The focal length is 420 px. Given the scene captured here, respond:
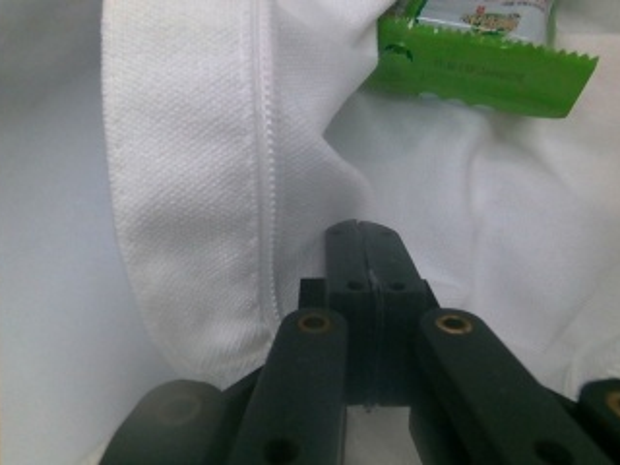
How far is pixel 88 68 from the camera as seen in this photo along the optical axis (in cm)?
23.2

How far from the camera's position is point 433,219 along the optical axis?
0.511 ft

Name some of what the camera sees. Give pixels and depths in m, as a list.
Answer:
- white cloth [181,146]: 0.076 m
- green snack packet [483,62]: 0.132 m

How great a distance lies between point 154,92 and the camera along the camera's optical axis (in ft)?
0.247

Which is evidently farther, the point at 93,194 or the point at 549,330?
the point at 93,194

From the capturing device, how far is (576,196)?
14.5 centimetres

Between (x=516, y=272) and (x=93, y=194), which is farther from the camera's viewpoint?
(x=93, y=194)

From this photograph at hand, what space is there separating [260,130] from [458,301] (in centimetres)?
9.7

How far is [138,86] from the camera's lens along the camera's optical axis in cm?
7.5

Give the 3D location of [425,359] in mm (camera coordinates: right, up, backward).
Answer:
(19, -21, -68)

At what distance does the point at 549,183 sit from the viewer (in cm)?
14.9

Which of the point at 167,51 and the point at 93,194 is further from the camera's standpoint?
the point at 93,194

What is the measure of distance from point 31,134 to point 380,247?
0.210 m

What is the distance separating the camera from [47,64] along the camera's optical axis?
0.790ft

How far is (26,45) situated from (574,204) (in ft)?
0.984

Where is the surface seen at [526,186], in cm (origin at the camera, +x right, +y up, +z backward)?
(7.9, 1.7, -15.2)

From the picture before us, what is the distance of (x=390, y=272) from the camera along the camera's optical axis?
0.275ft

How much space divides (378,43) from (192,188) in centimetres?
9.3
